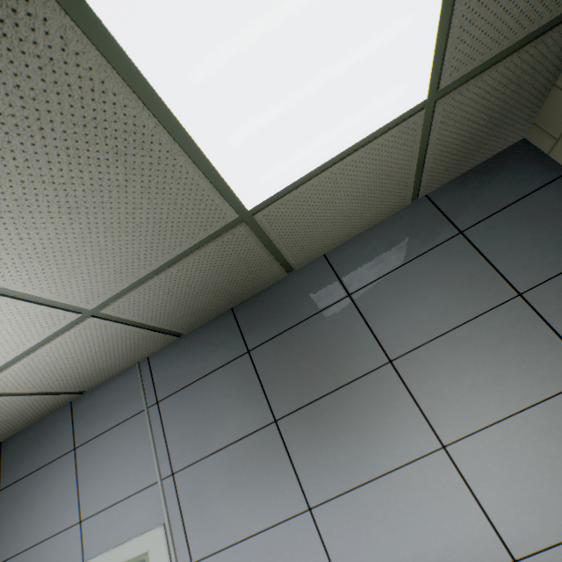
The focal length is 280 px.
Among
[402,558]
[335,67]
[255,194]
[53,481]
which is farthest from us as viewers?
[53,481]

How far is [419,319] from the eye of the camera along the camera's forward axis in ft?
5.66

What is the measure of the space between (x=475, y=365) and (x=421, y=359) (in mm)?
267

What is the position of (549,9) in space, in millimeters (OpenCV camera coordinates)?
(1084, -1098, 1136)

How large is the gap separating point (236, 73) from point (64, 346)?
1.75 metres

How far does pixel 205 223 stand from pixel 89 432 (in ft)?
6.82

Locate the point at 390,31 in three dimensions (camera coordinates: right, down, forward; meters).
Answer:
(0.37, -0.84, 0.95)

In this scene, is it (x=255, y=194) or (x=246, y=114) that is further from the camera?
(x=255, y=194)

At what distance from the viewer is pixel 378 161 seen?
1.47 meters

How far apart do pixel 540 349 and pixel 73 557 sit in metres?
3.23

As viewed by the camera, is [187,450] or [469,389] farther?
[187,450]

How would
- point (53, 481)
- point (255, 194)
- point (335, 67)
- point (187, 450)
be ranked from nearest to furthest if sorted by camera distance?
point (335, 67)
point (255, 194)
point (187, 450)
point (53, 481)

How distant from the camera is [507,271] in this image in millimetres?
1655

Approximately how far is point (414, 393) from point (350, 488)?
0.63 meters

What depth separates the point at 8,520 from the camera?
7.22 feet

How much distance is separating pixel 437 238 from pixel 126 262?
6.05 ft

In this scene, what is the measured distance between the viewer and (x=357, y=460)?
1588 millimetres

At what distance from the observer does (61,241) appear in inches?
42.9

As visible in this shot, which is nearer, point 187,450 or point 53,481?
point 187,450

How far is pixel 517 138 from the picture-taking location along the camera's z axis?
1855 mm

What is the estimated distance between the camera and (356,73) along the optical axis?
102 cm

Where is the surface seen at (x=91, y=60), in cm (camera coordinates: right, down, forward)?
(-48, -55, 71)

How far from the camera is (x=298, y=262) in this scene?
2.01 m
